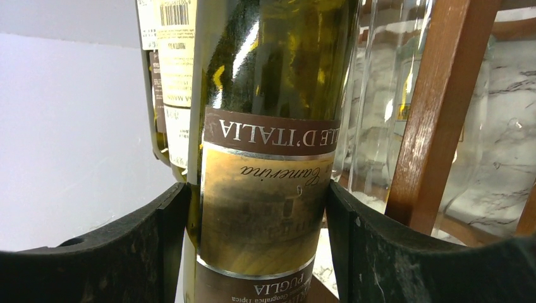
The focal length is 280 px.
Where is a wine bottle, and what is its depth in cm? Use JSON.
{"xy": [274, 44], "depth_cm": 9.5}
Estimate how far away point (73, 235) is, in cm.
64.6
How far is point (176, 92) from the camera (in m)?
0.187
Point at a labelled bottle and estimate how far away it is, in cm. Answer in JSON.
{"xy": [174, 22], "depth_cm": 17.1}
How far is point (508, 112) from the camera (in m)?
0.268
